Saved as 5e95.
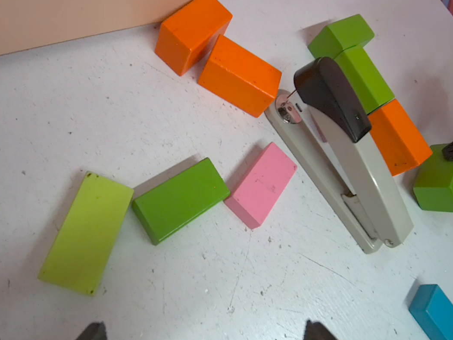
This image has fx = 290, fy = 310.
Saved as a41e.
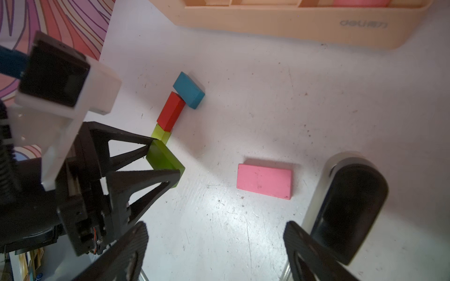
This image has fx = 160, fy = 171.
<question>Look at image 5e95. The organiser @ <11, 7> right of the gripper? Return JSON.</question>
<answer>{"value": false}</answer>
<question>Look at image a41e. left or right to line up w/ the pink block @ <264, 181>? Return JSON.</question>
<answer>{"value": "right"}</answer>
